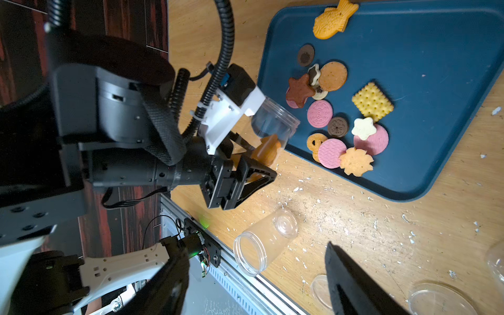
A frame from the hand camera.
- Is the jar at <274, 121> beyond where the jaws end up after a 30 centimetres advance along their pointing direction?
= No.
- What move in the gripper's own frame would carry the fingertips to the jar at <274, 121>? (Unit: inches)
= right 0.9, then up 0.9, then forward 6.2
